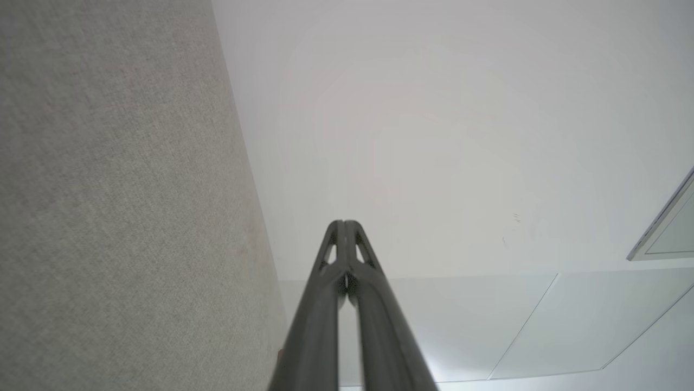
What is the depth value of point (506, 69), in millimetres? approx. 463 millimetres
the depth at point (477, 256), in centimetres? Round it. approx. 74 centimetres
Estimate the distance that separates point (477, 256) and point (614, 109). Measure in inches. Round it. approx. 18 inches
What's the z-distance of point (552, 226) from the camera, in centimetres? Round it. approx. 66 centimetres
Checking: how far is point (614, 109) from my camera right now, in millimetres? approx. 487 millimetres
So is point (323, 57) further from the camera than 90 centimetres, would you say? no
